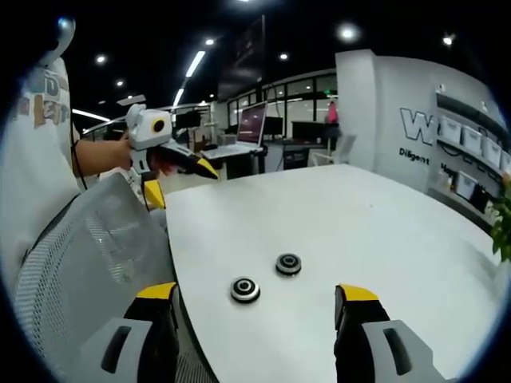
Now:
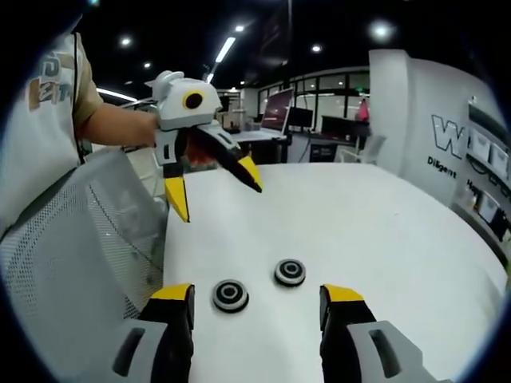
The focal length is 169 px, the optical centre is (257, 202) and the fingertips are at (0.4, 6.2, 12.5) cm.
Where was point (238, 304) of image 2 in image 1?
[252, 295]
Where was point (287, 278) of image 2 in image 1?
[287, 268]
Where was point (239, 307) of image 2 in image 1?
[253, 297]
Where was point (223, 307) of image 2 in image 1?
[240, 299]
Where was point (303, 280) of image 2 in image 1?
[299, 268]
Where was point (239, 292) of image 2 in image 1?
[252, 285]
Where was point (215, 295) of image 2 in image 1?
[233, 289]
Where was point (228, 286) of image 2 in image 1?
[243, 281]
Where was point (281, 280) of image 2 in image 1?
[282, 270]
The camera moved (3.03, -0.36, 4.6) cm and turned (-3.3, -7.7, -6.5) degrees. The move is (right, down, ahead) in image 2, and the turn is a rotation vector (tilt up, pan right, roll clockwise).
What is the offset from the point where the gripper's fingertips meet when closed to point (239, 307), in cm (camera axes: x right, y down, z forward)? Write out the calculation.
Same point in image 1: (253, 297)
Lens distortion: large, but it mostly cancels out here
With the camera's turn undone = (253, 297) rotated by (3.3, 7.7, 6.5) degrees = (266, 285)
Parallax in x = 266 − 239 = 27 px
Pixels from centre = 266 − 257 = 9 px
Depth = (focal length × move right − pixels from centre × move ahead) ÷ parallax = (169 × 3.03 − 9 × 4.6) ÷ 27 = (512.07 − 41.4) ÷ 27 = 470.67 ÷ 27 = 17.4 cm
Right of the camera ≈ -2.2 cm
Down from the camera ≈ 12.6 cm
Offset = (right, down, depth) − fingertips = (-2.2, 12.6, 17.4) − (0.4, 6.2, 12.5) = (-2.6, 6.4, 4.9) cm
Between the fingers? no
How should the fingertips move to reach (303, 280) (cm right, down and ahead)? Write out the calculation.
Same point in image 1: (299, 268)
Lens distortion: too large to triangulate
Estimated depth ≈ 20.3 cm
Right of the camera ≈ 6.1 cm
Down from the camera ≈ 10.4 cm
Offset = (right, down, depth) − fingertips = (6.1, 10.4, 20.3) − (0.4, 6.2, 12.5) = (5.7, 4.2, 7.8) cm
Between the fingers? no
